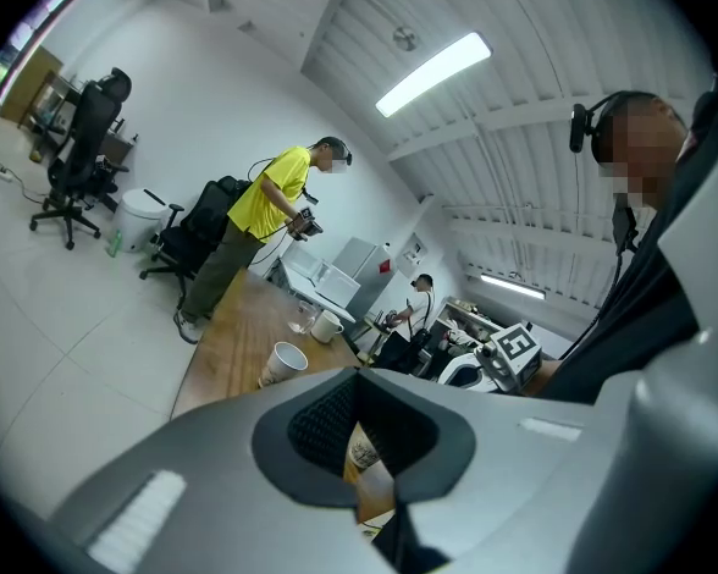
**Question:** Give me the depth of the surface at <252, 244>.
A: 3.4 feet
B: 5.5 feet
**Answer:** A

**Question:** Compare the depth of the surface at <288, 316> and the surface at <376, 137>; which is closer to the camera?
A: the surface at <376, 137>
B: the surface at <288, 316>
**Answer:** B

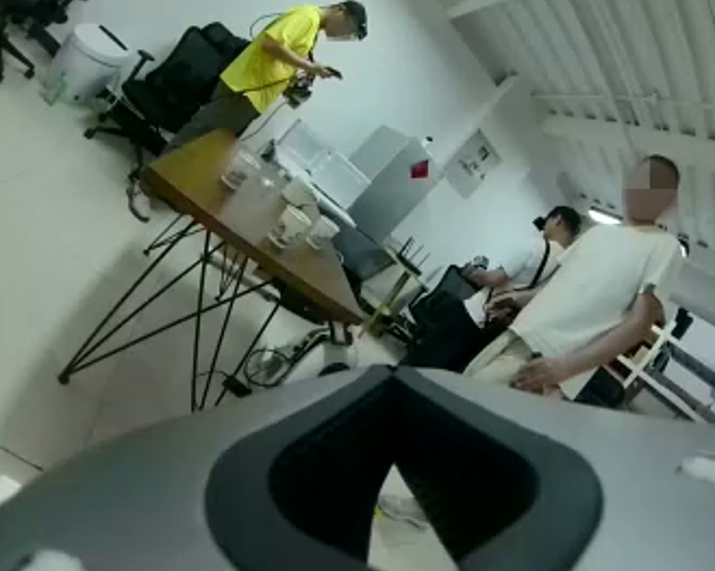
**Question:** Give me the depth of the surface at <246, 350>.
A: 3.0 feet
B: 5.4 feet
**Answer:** B

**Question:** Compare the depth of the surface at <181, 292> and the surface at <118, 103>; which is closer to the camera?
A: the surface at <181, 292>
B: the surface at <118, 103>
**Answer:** A

